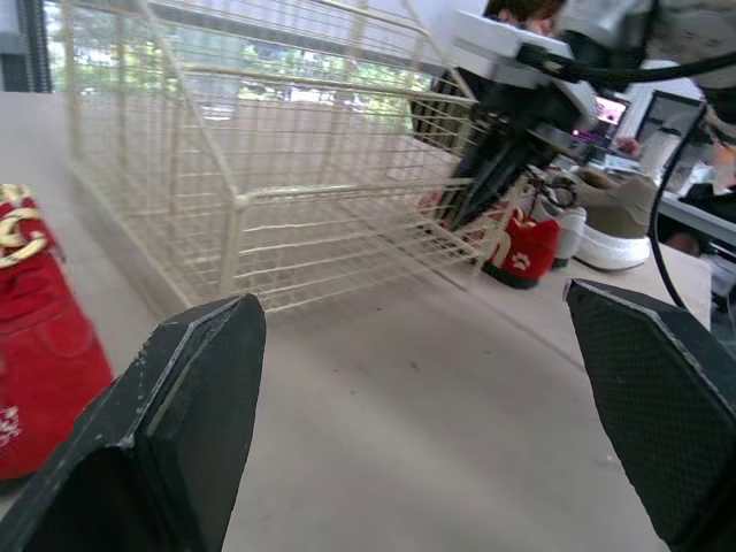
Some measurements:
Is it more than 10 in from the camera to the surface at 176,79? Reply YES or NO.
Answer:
NO
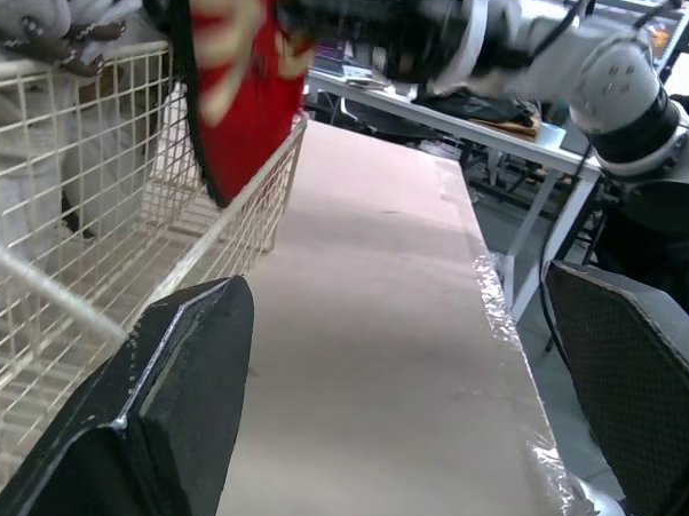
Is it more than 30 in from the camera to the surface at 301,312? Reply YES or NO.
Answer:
NO
